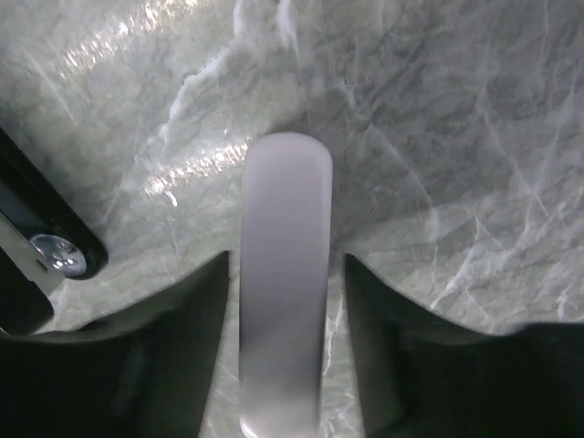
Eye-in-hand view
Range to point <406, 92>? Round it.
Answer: Approx. 5 inches
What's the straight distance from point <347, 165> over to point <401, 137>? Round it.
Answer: Approx. 1 inch
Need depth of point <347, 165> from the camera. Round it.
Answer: Approx. 6 inches
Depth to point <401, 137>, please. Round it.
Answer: Approx. 5 inches
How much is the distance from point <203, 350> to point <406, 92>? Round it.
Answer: Approx. 4 inches
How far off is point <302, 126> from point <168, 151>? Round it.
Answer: Approx. 2 inches
